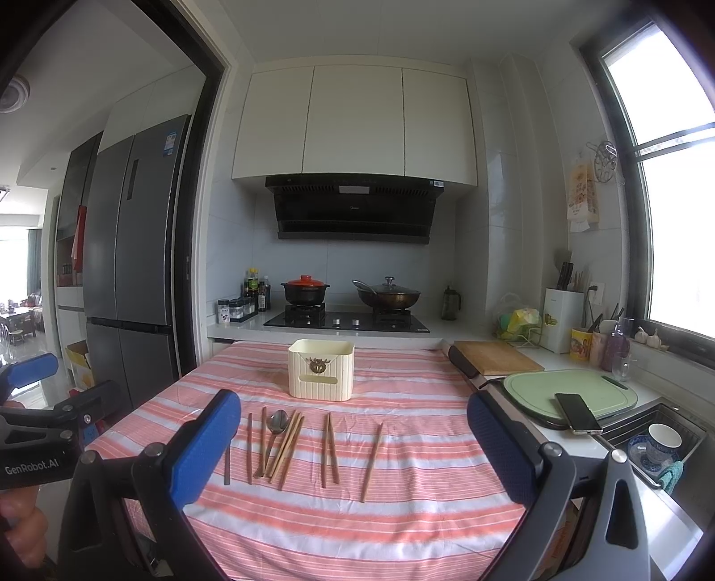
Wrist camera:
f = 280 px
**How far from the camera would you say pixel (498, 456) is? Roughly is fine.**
approximately 8 cm

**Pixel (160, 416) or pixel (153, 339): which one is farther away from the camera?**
pixel (153, 339)

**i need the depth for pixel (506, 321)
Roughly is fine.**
approximately 102 cm

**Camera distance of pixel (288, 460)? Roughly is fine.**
approximately 42 cm

